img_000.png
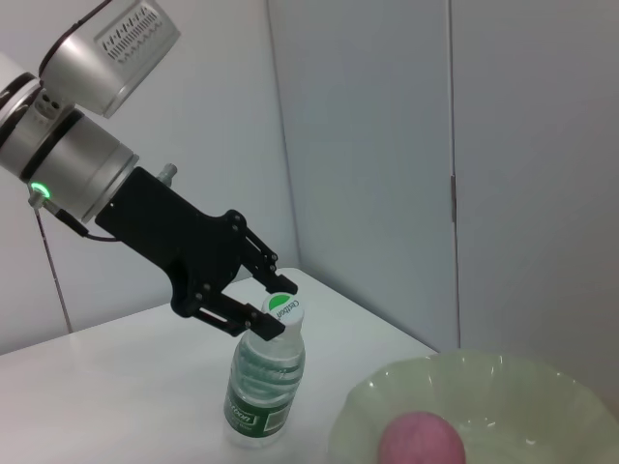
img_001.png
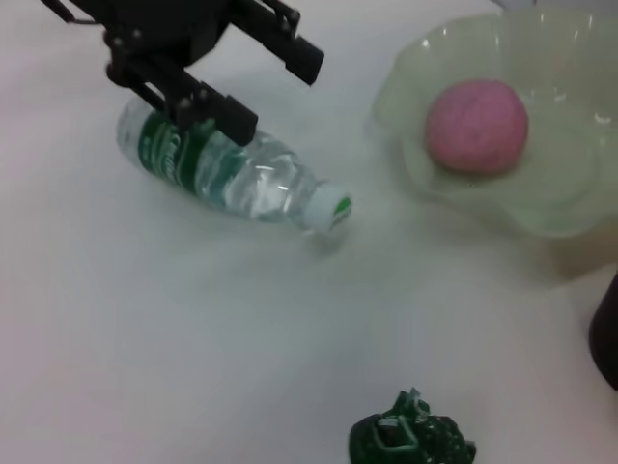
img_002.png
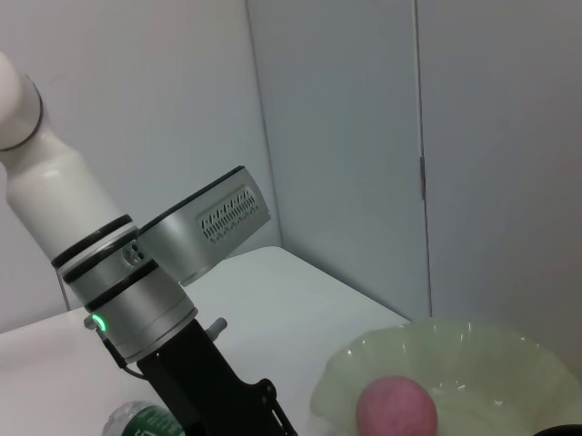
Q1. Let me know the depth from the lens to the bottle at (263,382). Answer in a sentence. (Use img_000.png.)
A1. The depth is 46.7cm.

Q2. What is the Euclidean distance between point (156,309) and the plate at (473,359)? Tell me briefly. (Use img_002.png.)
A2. Close to 31.3cm.

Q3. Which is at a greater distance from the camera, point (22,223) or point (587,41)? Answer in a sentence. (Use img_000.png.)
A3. I'd go with point (22,223).

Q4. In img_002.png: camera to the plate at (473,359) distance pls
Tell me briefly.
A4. Roughly 51.8cm from the viewpoint.

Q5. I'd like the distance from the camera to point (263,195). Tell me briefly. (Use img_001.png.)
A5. 36.7cm from the camera.

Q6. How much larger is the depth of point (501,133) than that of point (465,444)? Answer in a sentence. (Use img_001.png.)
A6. I'd say 11.6cm.

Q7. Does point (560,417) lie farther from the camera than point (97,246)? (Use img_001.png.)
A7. No.

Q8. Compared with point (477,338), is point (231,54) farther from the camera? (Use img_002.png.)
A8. Yes.

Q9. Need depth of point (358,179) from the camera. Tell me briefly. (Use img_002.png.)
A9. 67.7cm from the camera.

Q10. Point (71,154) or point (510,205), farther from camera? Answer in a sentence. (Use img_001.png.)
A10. Point (71,154) is more distant.

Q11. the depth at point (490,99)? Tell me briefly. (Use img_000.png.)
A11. About 49.3cm from the camera.

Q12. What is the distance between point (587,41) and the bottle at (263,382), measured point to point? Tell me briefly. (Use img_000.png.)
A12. Looks like 34.4cm.

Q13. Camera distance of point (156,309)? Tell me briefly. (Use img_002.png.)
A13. 35.1cm, roughly.

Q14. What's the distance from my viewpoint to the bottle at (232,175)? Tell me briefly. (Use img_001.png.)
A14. Close to 36.7cm.

